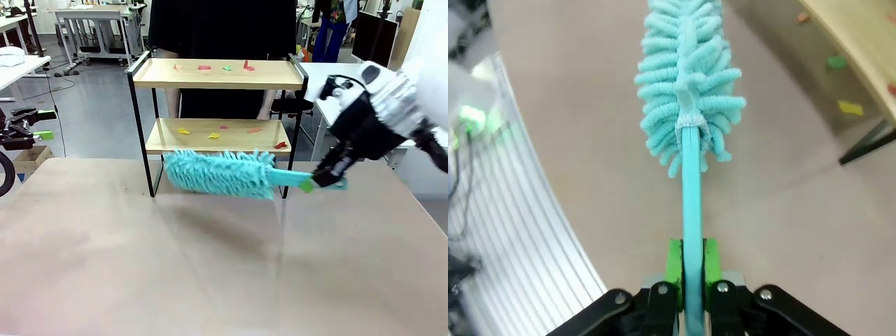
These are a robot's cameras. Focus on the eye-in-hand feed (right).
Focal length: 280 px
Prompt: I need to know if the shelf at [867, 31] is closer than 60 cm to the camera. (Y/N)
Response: Y

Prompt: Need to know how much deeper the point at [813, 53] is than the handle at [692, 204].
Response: 27.6 cm

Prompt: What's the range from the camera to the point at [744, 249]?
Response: 37.5 cm

